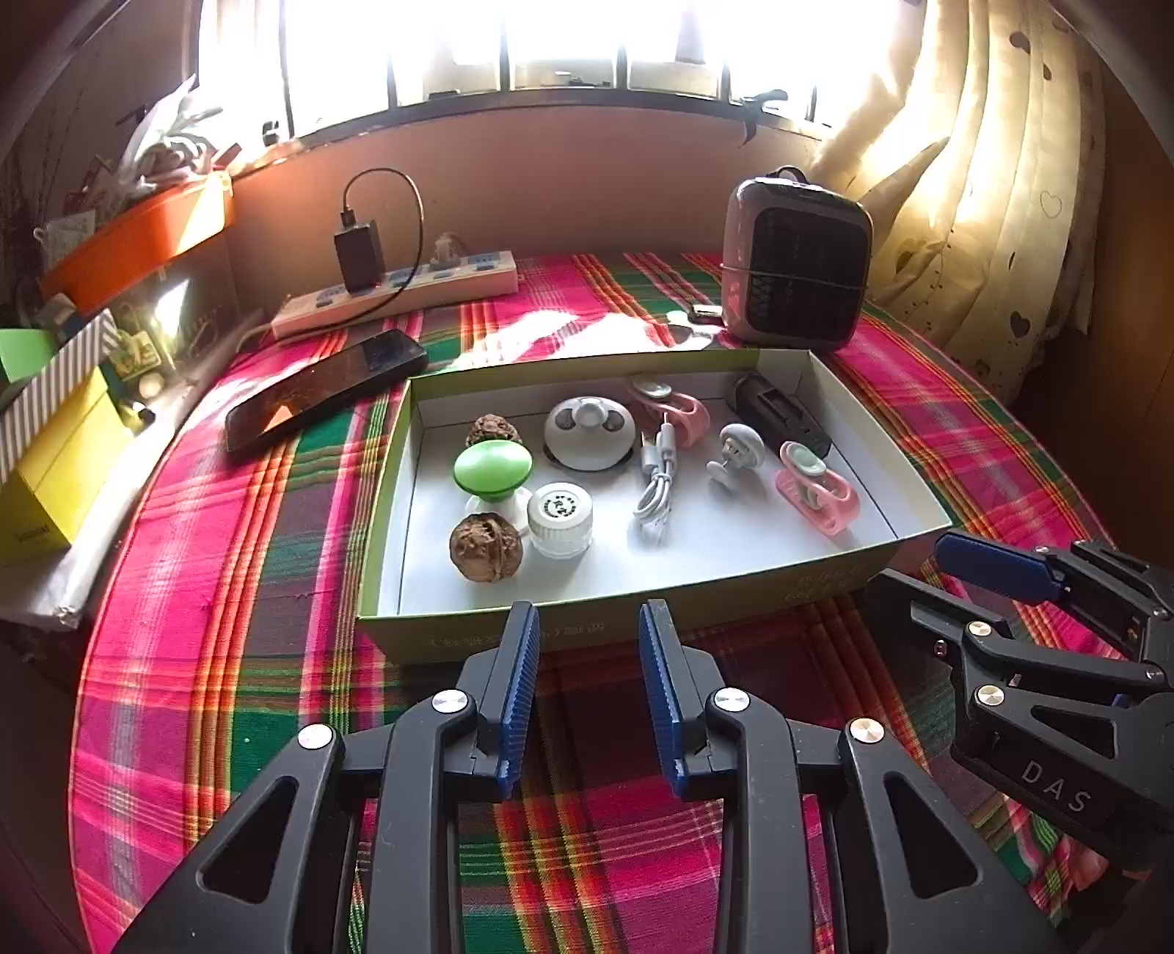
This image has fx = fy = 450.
The width across the white cap at pixel (560, 508) works out to 25 millimetres.
Along the camera's viewing axis, the white cap at pixel (560, 508) is 184 millimetres out.
The power strip lies at roughly 377 millimetres from the camera.
